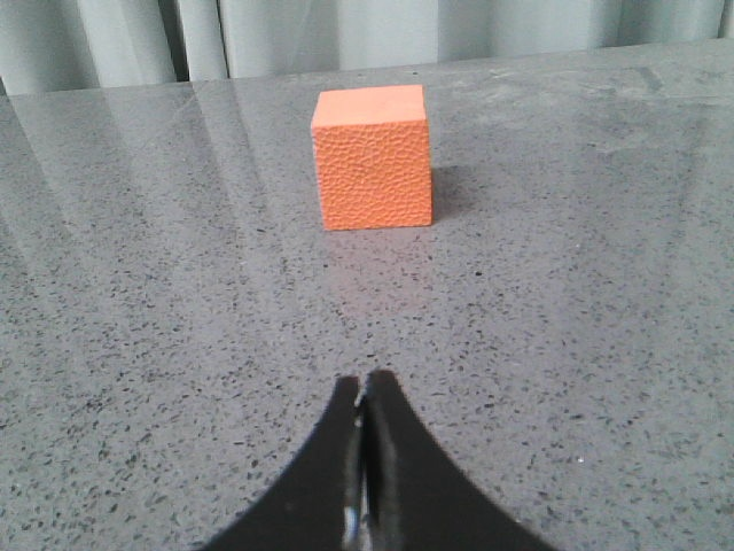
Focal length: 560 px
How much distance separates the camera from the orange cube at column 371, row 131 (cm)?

28.1 cm from the camera.

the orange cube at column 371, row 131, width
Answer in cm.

Just about 5.8 cm.

